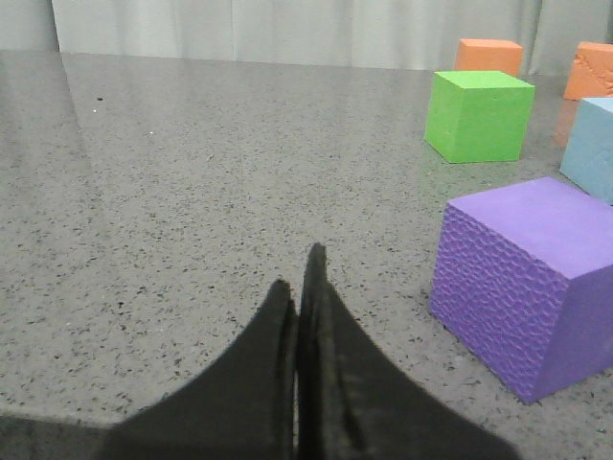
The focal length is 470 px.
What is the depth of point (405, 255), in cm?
26.5
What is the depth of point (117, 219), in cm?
29.3
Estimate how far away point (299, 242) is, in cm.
27.4
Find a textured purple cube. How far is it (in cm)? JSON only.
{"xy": [522, 285], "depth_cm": 16.8}
